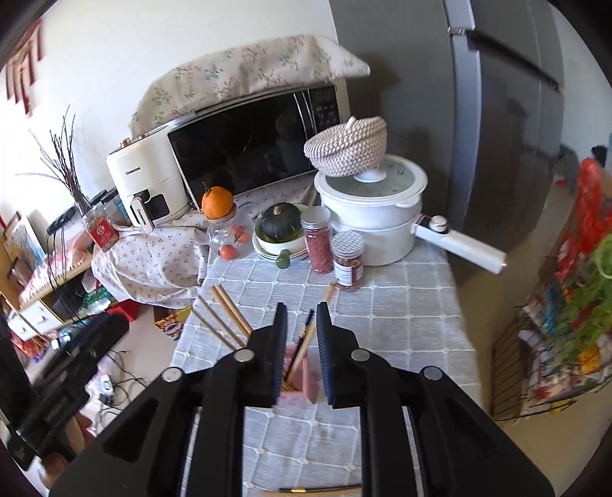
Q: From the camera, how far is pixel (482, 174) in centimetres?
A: Pixel (482, 174) appears at a camera distance of 40.8cm.
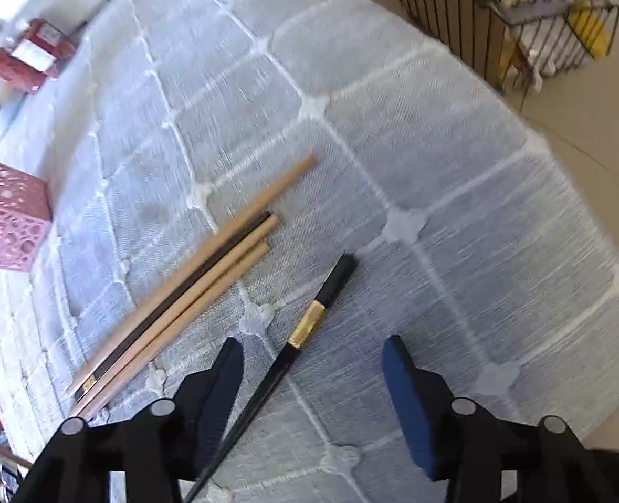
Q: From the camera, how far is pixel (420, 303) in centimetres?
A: Pixel (420, 303) appears at a camera distance of 11.7cm.
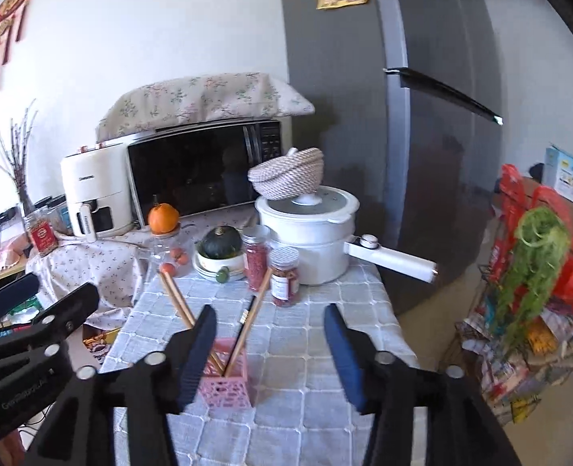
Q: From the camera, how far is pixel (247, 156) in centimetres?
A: Pixel (247, 156) appears at a camera distance of 69.1cm.
